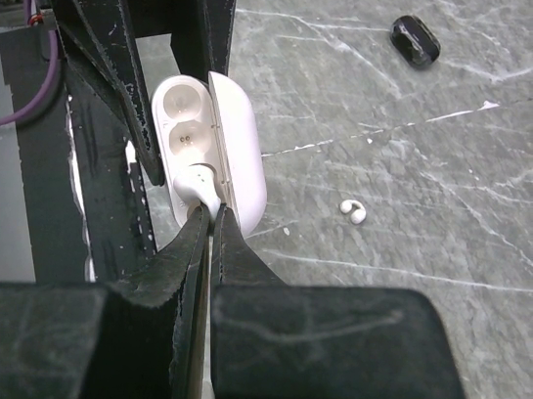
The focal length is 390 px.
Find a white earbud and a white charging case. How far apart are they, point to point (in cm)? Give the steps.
White earbud: at (195, 183), depth ~ 14.6 cm
White charging case: at (205, 126), depth ~ 15.3 cm
Gap across the image ~ 2.3 cm
Depth gap = 15.3 - 14.6 = 0.7 cm
Total distance = sqrt(gap across the image**2 + depth gap**2) = sqrt(2.3**2 + 0.7**2) = 2.4 cm
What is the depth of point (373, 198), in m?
0.418
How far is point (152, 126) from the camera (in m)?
0.153
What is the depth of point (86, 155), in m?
0.403
